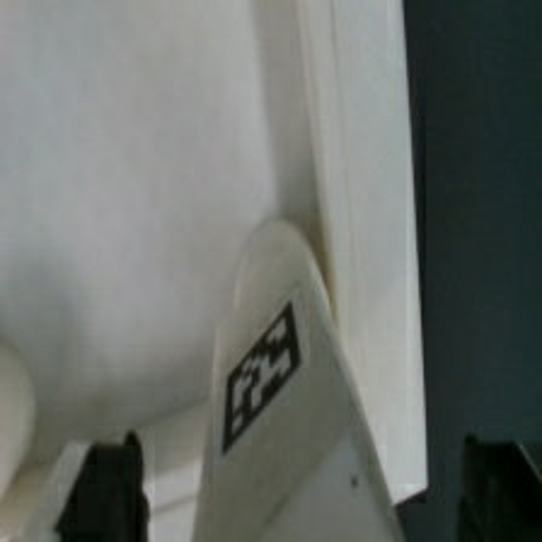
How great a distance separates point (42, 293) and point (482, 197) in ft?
0.58

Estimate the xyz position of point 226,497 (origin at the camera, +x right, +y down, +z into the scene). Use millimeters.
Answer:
(-9, 25, 75)

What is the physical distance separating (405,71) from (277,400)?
7.4 cm

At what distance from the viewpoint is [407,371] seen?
136 millimetres

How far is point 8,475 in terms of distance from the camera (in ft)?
0.47

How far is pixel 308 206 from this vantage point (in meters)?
0.15

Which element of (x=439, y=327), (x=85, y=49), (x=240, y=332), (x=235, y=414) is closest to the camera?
(x=235, y=414)

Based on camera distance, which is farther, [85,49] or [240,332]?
[85,49]

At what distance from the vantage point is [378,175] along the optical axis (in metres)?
0.12

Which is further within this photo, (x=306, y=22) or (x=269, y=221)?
(x=269, y=221)

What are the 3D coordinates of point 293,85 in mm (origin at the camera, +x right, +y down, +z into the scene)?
(7, -38, 141)

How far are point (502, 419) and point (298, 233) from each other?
4.32 inches

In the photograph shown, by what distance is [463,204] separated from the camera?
0.16 meters

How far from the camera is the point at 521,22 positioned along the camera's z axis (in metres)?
0.15

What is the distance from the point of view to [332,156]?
4.76 inches

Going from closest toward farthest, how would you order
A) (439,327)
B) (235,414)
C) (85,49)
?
(235,414) < (85,49) < (439,327)

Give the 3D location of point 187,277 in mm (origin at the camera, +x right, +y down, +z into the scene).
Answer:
(-34, 2, 150)

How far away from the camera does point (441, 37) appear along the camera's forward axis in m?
0.15

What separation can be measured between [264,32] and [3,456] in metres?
0.13

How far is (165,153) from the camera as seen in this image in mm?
142

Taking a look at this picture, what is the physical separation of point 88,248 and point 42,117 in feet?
0.10

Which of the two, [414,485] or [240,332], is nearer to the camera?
[240,332]

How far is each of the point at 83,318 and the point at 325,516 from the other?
0.12 meters
